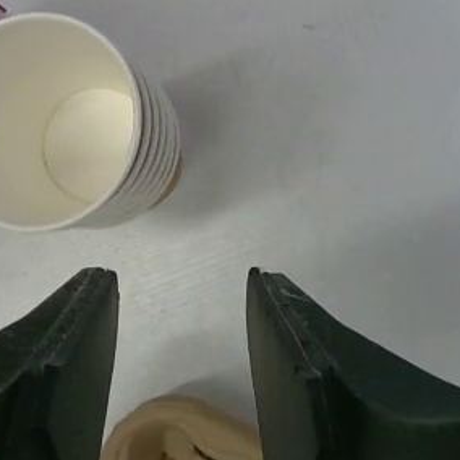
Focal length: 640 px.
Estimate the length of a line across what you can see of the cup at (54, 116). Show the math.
Actual size ~ 9.2 cm
Opposite edges: (47, 13), (62, 227)
Size in pixels = sqrt((62 - 47)**2 + (227 - 13)**2) = 215 px
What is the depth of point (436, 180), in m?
0.385
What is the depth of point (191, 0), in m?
0.422
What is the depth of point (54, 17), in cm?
25.6
